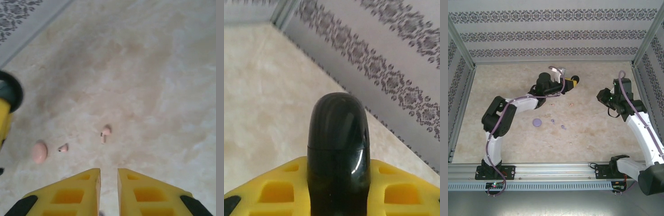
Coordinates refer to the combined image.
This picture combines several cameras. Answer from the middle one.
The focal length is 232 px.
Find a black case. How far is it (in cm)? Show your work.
Location: (337, 127)
Edges: (338, 92), (338, 211)
Size in pixels = 211 - 92 = 119 px
Physical size ~ 3.7 cm
Depth = focal length * physical size / size in pixels = 232 * 3.7 / 119 = 7.2 cm
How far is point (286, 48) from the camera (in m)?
0.56
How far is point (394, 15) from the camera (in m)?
0.54
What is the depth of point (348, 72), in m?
0.63
